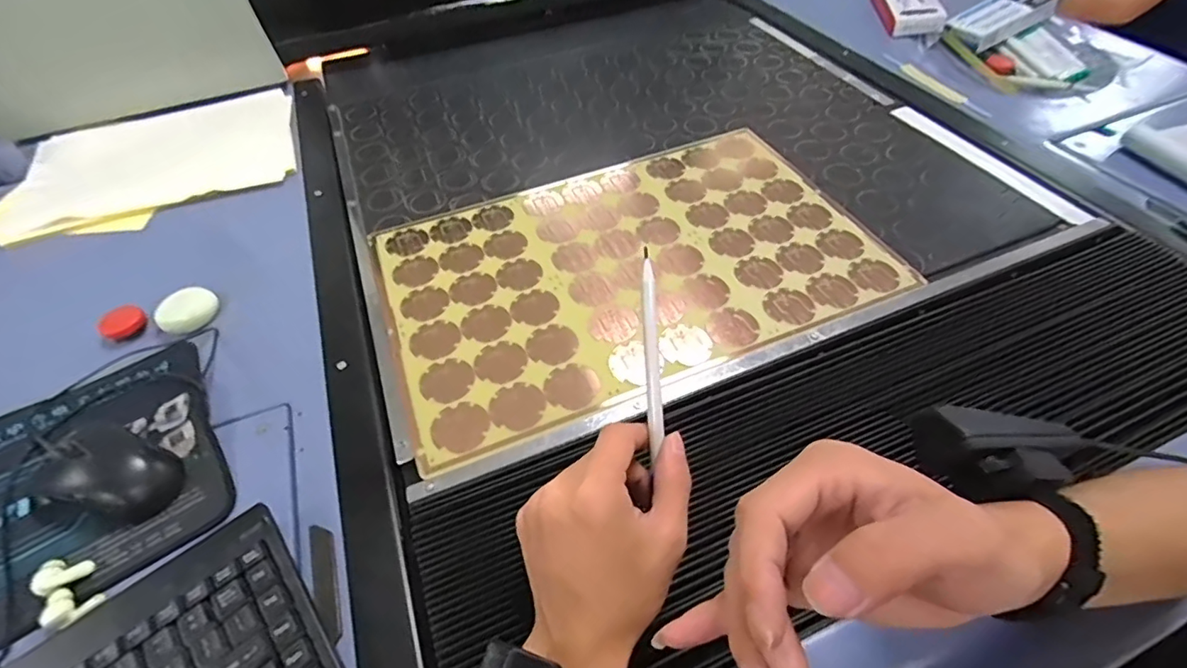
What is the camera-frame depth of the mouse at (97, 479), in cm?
38.8
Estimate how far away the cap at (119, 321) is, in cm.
54.0
